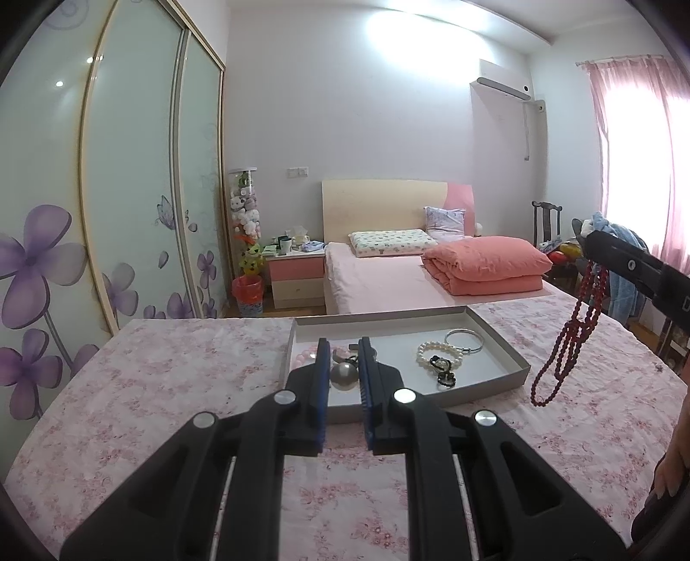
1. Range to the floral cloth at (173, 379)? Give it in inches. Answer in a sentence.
The camera sees the floral cloth at (173, 379) at a depth of 12.7 inches.
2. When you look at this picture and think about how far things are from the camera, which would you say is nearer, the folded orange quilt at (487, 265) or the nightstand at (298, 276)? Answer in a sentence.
Of the nightstand at (298, 276) and the folded orange quilt at (487, 265), the one nearer the lens is the folded orange quilt.
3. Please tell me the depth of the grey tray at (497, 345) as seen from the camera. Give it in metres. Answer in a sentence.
The grey tray at (497, 345) lies at roughly 0.366 metres from the camera.
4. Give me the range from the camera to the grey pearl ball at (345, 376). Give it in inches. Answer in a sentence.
The distance between the lens and the grey pearl ball at (345, 376) is 4.6 inches.
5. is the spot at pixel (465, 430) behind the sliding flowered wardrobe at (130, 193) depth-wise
No
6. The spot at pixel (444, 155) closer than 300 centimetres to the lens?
Yes
